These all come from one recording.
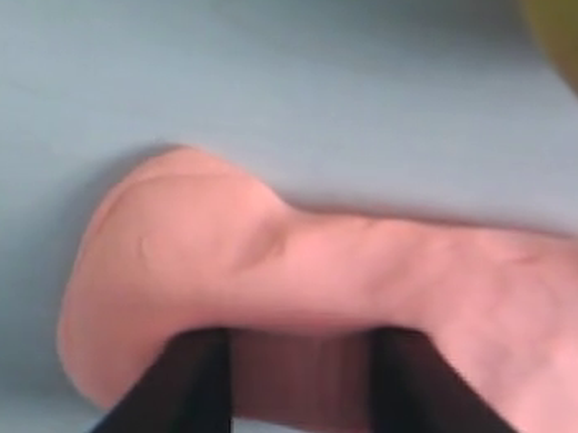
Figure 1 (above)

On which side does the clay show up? Right.
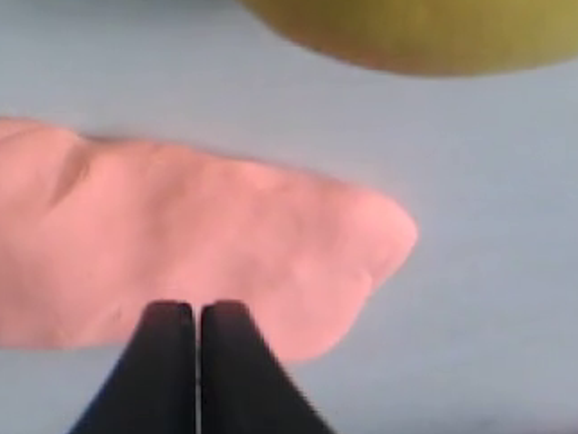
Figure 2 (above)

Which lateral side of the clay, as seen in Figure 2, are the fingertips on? Right.
